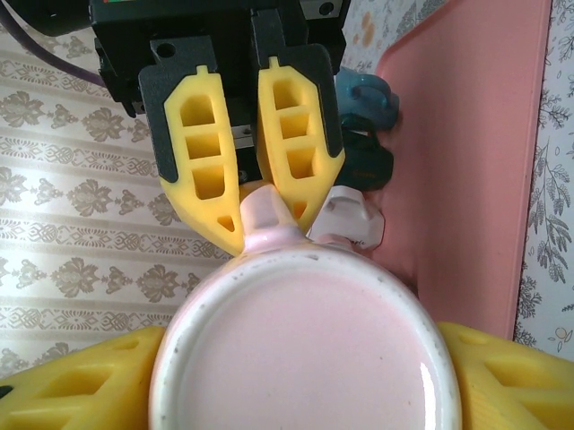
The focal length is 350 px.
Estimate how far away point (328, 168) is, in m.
0.121
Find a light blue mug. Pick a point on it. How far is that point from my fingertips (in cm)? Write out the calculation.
Where the fingertips would meet: at (296, 343), depth ≈ 9.4 cm
Light blue mug: at (365, 96), depth ≈ 44.0 cm
Ahead = object depth − fingertip depth = 44.0 − 9.4 = 34.6 cm
Right of the fingertips ≈ 9.3 cm
Down from the fingertips ≈ -18.5 cm
Straight-line distance = √(ahead² + right² + down²) = √(34.6² + 9.3² + (-18.5)²) = 40.3 cm
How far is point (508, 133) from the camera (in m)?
0.302
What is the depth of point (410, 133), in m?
0.440
